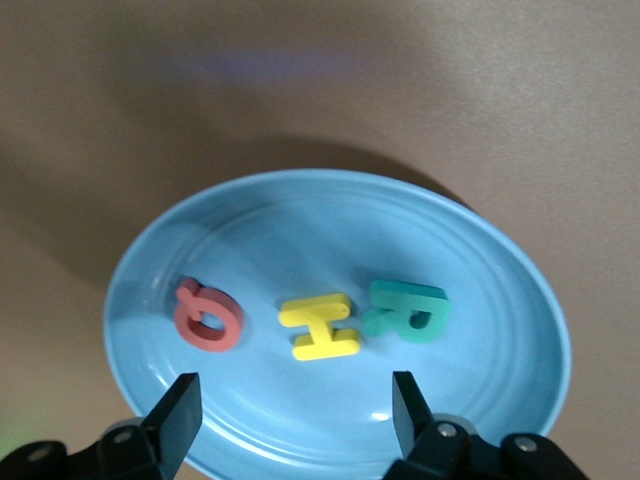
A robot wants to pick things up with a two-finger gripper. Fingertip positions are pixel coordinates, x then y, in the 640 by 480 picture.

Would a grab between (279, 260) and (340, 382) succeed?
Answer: Yes

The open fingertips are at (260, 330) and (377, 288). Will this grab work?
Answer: No

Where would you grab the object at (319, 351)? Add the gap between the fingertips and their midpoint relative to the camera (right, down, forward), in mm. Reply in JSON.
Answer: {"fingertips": [[301, 269], [329, 374]], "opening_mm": 60, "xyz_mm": [-3, 38, 174]}

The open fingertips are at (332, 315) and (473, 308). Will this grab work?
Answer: No

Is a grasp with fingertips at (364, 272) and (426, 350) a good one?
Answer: Yes

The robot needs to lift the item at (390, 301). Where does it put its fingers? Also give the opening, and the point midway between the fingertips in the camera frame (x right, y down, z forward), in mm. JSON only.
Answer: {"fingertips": [[347, 272], [450, 348]], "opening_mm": 59, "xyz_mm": [34, 30, 165]}

